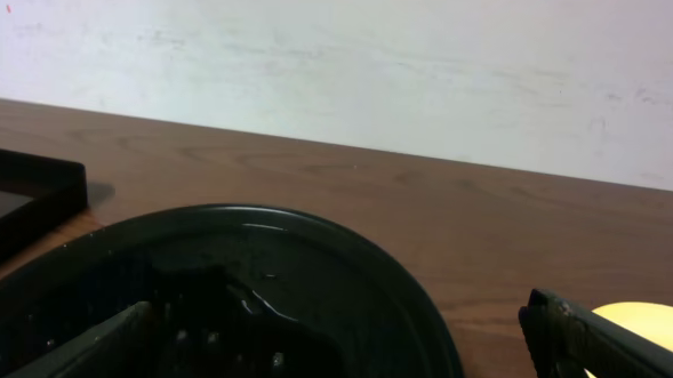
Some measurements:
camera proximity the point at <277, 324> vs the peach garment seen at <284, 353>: Not in frame.
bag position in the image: Not in frame.
range to the small tray seen at <32, 175> (cm): 42.6
